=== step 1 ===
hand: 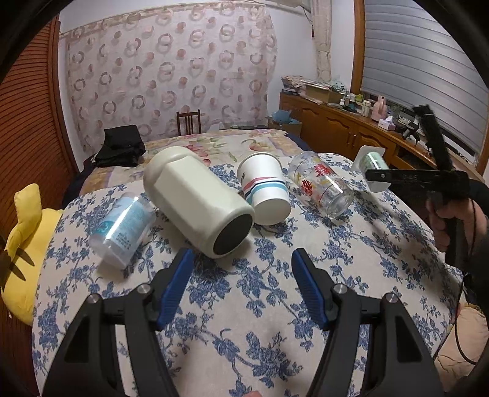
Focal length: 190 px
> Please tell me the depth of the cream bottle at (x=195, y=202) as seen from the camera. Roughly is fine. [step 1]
17 cm
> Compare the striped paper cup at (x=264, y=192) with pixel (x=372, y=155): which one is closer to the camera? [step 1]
the striped paper cup at (x=264, y=192)
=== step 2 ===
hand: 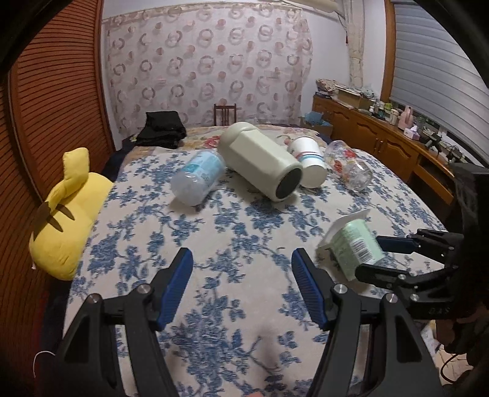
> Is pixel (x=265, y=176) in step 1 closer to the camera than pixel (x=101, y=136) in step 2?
yes
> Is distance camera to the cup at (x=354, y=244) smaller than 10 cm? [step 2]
no
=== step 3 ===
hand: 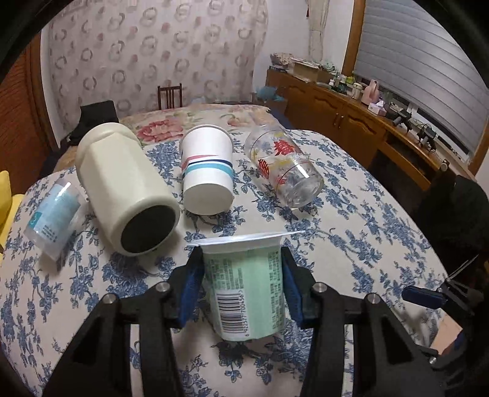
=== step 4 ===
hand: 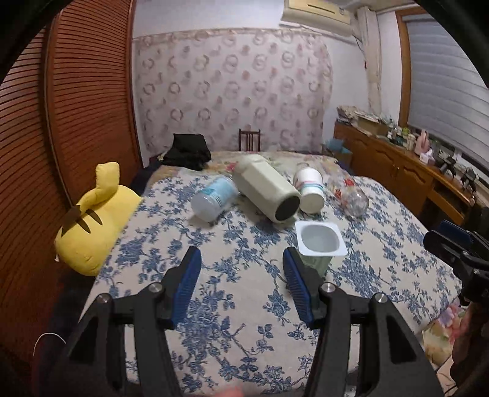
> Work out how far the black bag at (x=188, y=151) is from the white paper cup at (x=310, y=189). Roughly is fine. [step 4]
105 cm
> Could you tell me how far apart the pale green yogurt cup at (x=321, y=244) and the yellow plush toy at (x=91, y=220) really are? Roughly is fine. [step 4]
63 cm
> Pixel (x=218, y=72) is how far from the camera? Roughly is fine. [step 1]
156 cm
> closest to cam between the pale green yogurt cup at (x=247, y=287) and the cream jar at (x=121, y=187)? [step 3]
the pale green yogurt cup
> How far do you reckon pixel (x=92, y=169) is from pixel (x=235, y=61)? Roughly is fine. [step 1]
165 cm
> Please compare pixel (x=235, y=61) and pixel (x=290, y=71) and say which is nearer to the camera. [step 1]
pixel (x=235, y=61)
